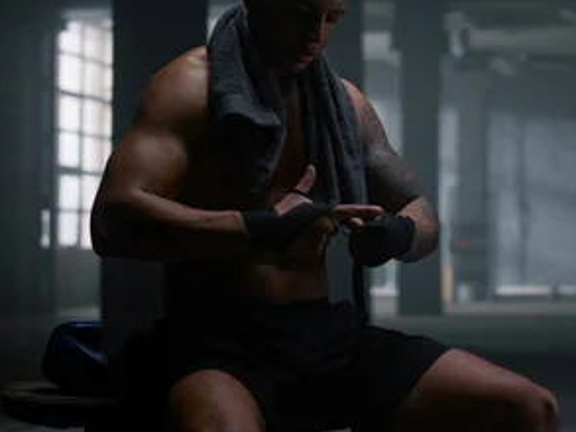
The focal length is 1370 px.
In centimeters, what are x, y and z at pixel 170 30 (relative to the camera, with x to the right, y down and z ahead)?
(-69, -110, 814)

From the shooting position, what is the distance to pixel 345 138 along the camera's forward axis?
8.87ft

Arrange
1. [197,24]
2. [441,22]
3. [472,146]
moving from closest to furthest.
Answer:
1. [197,24]
2. [441,22]
3. [472,146]

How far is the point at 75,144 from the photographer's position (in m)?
17.5

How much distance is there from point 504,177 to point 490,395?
22952mm

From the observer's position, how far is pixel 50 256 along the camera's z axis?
655 inches

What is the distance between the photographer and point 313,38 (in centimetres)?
257

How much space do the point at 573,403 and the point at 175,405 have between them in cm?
514

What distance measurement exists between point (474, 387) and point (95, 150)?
1592cm

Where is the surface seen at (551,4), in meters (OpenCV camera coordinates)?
(3.04, -2.44, 15.63)

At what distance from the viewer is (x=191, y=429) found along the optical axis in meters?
2.27

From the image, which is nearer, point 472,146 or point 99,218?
point 99,218

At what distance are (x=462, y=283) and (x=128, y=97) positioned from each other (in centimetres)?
1177

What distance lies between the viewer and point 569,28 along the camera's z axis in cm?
1849

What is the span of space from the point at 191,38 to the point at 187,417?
6.01 m

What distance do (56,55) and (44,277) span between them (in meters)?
2.67

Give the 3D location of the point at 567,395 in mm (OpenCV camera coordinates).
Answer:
(1540, 996, 7522)

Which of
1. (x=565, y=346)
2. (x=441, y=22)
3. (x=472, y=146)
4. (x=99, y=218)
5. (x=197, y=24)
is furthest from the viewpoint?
(x=472, y=146)

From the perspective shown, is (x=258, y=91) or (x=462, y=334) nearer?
(x=258, y=91)

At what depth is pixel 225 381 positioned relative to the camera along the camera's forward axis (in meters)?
2.38

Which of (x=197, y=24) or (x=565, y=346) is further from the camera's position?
(x=565, y=346)

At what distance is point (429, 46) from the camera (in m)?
14.7

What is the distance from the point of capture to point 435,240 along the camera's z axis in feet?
8.99
